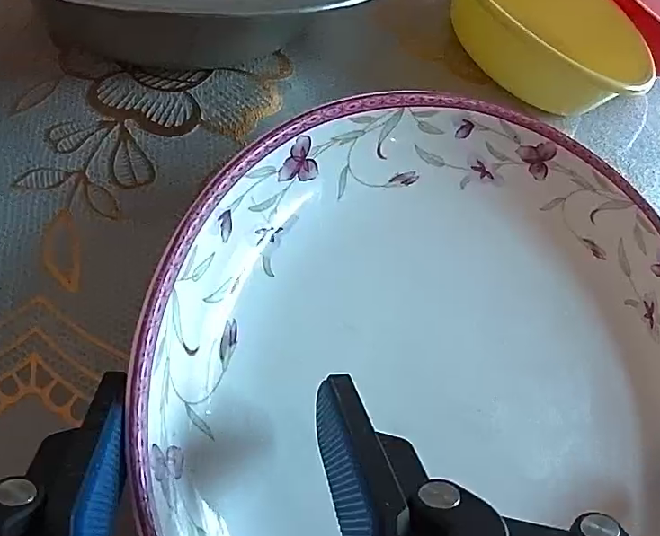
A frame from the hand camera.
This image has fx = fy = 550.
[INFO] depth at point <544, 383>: 16.3 centimetres
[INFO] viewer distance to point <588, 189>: 18.9 centimetres
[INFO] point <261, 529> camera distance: 11.7 centimetres
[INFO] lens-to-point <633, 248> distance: 18.7 centimetres
